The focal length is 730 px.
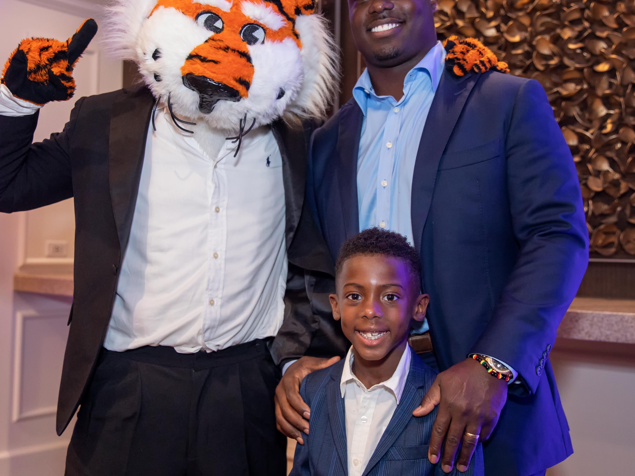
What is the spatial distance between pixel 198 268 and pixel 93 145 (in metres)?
0.36

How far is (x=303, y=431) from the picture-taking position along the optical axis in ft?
4.58

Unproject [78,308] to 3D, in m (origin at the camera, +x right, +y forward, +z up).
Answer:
(-0.51, 1.57, -0.15)

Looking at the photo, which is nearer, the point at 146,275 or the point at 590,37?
the point at 146,275

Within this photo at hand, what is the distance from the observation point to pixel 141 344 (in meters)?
1.55

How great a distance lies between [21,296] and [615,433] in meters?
2.78

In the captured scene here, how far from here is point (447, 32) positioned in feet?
9.43

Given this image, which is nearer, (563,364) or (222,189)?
(222,189)

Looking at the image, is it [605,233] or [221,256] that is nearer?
[221,256]

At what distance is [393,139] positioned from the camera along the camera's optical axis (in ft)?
4.89

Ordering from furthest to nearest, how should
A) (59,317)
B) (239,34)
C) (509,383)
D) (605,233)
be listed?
(59,317)
(605,233)
(239,34)
(509,383)

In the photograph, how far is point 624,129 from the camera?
2442 millimetres

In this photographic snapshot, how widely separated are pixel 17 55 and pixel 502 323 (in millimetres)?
1038

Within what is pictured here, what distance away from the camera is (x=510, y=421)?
1.31m

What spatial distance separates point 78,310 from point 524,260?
923 mm

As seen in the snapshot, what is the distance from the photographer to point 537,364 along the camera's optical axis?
1.21 meters

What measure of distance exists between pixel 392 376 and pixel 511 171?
0.43 m

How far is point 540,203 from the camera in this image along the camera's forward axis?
4.22 feet

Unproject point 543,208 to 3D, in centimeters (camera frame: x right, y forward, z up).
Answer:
(40, 129, 5)

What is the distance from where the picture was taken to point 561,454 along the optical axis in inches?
53.4

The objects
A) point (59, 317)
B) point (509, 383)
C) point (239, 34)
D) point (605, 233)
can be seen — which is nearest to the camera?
point (509, 383)

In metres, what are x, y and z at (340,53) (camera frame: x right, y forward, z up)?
(0.10, 3.26, 0.83)

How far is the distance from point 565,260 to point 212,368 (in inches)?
30.0
